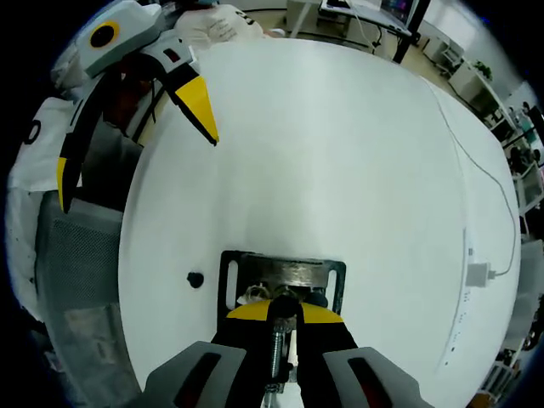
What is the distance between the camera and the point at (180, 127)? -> The camera is 22.4 centimeters from the point at (180, 127).
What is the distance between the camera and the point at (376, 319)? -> The camera is 17.5 centimeters from the point at (376, 319).
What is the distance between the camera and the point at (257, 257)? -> The camera is 14.9 centimeters from the point at (257, 257).
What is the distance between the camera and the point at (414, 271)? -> The camera is 18.5 centimeters from the point at (414, 271).
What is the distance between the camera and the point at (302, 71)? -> The camera is 24.7 centimeters from the point at (302, 71).
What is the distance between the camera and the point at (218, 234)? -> The camera is 19.4 centimeters from the point at (218, 234).
